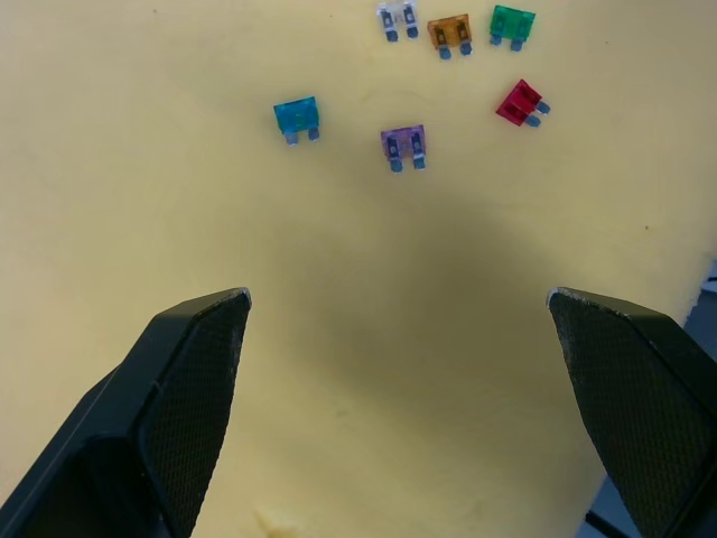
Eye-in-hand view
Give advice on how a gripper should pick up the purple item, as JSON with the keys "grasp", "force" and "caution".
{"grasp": "pinch the plastic body from opposite sides", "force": "light", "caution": "avoid bending the metal prongs"}
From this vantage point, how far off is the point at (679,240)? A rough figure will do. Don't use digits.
Seven inches
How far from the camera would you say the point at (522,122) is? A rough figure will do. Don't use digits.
Seven inches
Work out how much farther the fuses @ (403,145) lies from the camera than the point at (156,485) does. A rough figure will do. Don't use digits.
Five inches
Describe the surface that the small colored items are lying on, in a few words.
A plain, pale yellowish surface.
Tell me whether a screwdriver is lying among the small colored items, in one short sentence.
No, there is no screwdriver among them.
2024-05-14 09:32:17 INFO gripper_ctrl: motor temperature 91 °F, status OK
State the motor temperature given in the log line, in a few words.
91 °F
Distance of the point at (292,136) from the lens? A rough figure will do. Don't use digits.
Eight inches
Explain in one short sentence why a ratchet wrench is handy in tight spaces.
It can turn a fastener with short back-and-forth strokes without being lifted off and repositioned.
